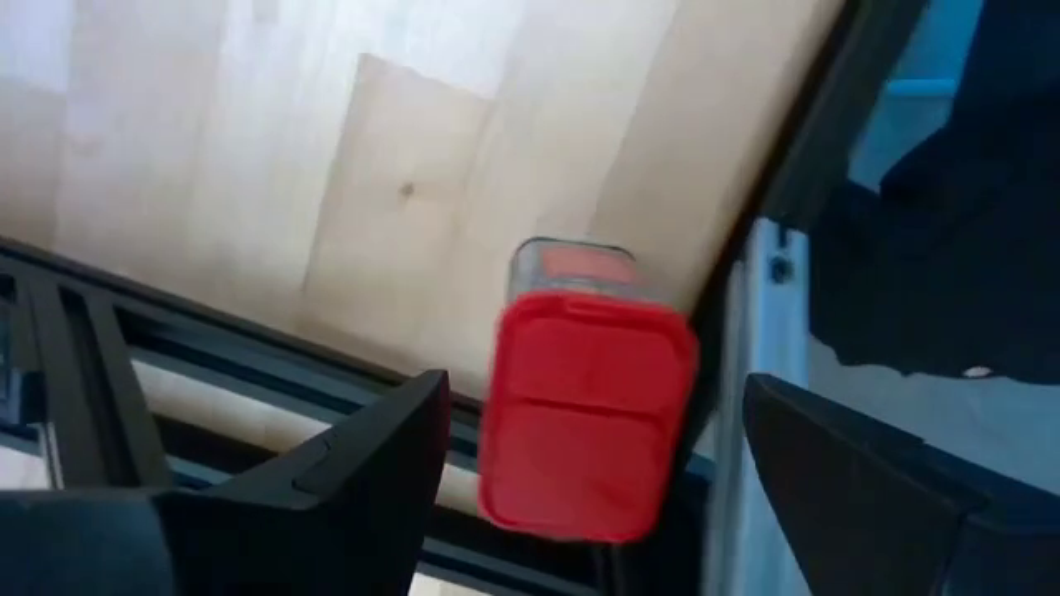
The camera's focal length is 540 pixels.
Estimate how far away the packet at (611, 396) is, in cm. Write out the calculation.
Actual size ≈ 5.2 cm
Endpoints: (491, 378), (686, 408)
Size in the image = √((686 - 491)² + (408 - 378)²) = 197 px
Depth = focal length · actual size / size in the image = 540 · 5.2 / 197 = 14.3 cm
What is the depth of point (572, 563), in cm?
24.0
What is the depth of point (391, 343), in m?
0.219
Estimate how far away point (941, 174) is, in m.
0.190
